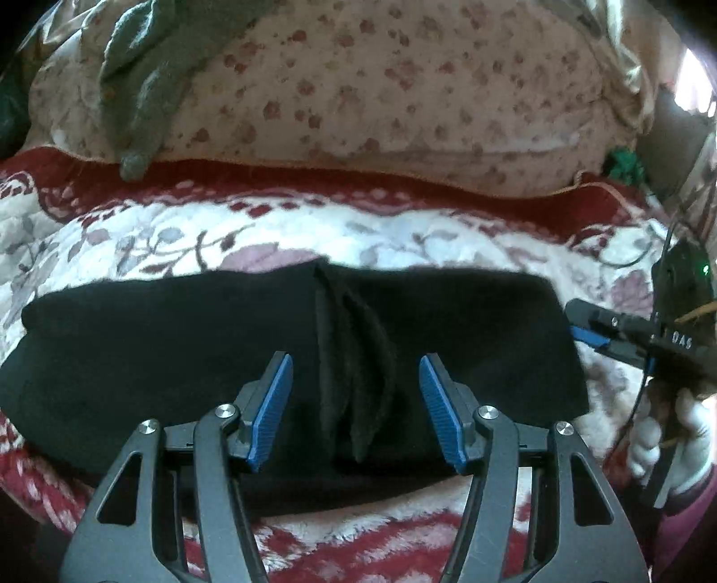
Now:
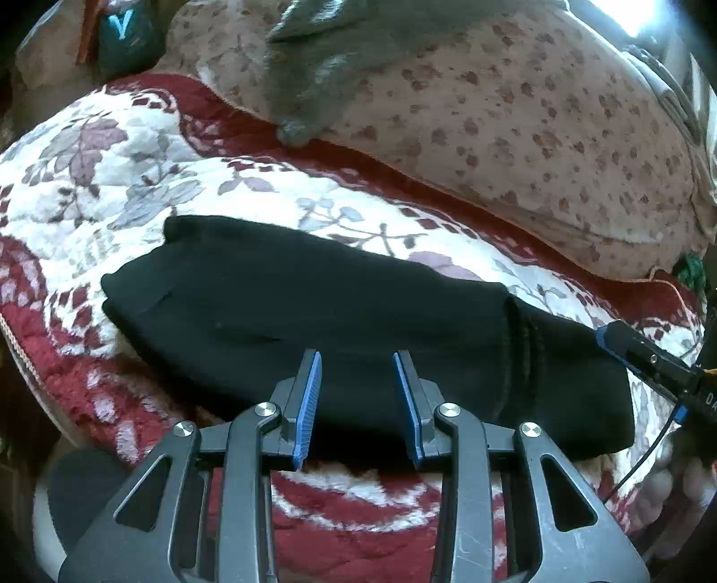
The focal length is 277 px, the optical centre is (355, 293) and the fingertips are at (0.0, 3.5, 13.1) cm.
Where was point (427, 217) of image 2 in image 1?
[262, 203]
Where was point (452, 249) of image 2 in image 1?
[284, 231]
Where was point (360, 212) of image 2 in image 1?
[181, 228]
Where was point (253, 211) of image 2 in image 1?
[87, 269]
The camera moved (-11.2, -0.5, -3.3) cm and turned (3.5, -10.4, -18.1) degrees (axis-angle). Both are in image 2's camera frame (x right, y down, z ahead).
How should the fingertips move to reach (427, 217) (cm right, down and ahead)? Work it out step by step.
In image 1: (262, 203)
Lens distortion: too large to triangulate
Depth ≈ 33.9 cm
Right of the camera ≈ 9.4 cm
Down from the camera ≈ -9.8 cm
Offset = (right, down, depth) − fingertips = (9.4, -9.8, 33.9) − (0.0, 3.5, 13.1) = (9.4, -13.3, 20.8) cm
Between the fingers? no
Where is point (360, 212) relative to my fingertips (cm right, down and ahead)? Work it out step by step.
In image 1: (181, 228)
Lens distortion: too large to triangulate
Depth ≈ 30.2 cm
Right of the camera ≈ 0.6 cm
Down from the camera ≈ -9.1 cm
Offset = (right, down, depth) − fingertips = (0.6, -9.1, 30.2) − (0.0, 3.5, 13.1) = (0.6, -12.6, 17.1) cm
Between the fingers? no
